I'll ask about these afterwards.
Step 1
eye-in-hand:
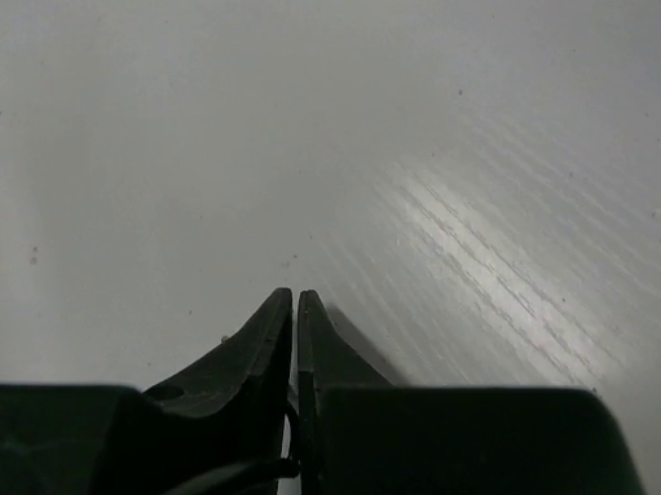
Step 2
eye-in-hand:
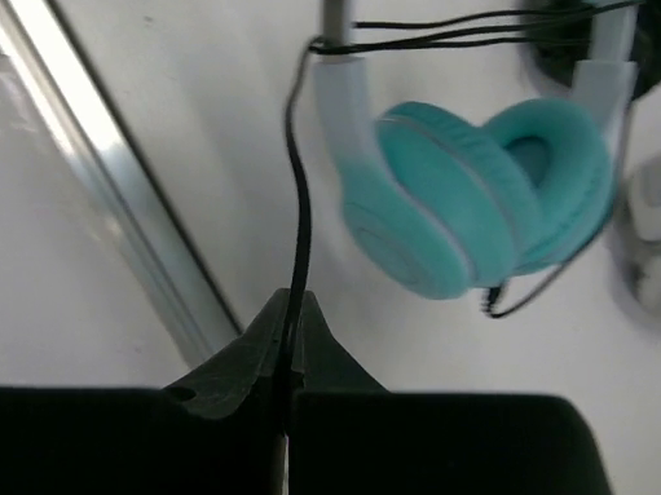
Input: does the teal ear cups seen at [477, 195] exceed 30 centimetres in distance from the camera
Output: no
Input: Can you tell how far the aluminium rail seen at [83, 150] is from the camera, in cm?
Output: 30.1 centimetres
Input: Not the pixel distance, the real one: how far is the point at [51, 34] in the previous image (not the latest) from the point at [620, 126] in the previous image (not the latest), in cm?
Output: 30.3 centimetres
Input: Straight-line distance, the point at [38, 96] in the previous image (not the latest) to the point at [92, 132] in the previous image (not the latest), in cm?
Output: 6.8 centimetres
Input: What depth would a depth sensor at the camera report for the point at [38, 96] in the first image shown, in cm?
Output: 27.4 centimetres
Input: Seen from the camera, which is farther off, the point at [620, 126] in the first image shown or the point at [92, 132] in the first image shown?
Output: the point at [92, 132] in the first image shown
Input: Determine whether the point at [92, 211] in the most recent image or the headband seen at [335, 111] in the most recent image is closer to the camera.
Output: the headband seen at [335, 111] in the most recent image
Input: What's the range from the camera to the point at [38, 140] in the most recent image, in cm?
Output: 28.5 centimetres
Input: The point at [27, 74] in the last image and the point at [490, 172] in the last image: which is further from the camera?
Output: the point at [27, 74] in the last image
